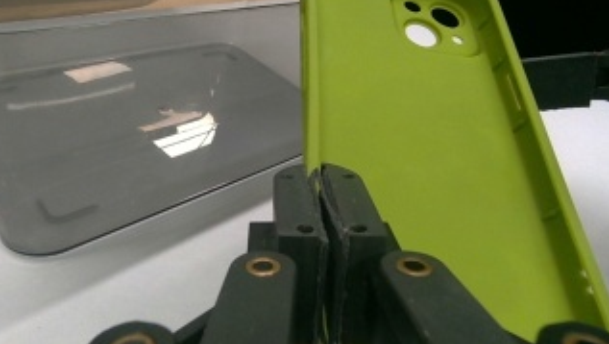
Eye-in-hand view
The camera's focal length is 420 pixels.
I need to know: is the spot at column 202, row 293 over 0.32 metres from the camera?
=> No
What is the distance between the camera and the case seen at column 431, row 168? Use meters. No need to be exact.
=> About 0.12 metres
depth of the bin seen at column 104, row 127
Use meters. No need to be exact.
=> About 0.15 metres
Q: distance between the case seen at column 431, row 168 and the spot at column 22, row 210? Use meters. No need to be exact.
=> About 0.15 metres
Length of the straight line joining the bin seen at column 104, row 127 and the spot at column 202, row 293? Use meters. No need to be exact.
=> About 0.08 metres
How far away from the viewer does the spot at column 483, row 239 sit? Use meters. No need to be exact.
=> About 0.11 metres
